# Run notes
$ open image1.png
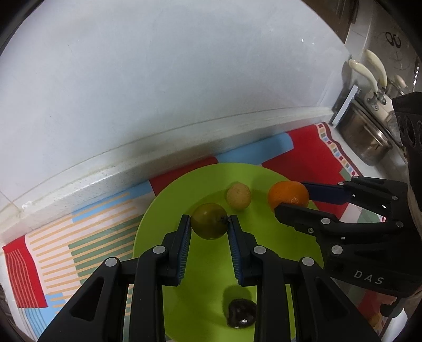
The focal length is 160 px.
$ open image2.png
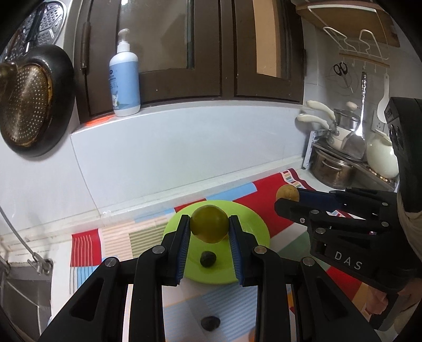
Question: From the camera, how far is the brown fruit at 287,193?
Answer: 15.0 cm

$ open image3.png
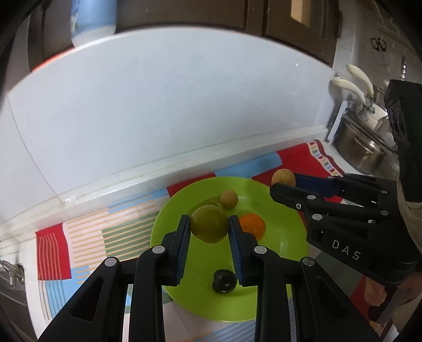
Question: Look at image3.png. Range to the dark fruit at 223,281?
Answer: 15.0 cm

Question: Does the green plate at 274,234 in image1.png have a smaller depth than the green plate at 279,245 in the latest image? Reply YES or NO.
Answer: YES

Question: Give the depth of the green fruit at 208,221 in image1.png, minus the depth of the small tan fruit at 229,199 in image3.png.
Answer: -12.8 cm

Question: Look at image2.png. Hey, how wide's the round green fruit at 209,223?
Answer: 2.8 cm

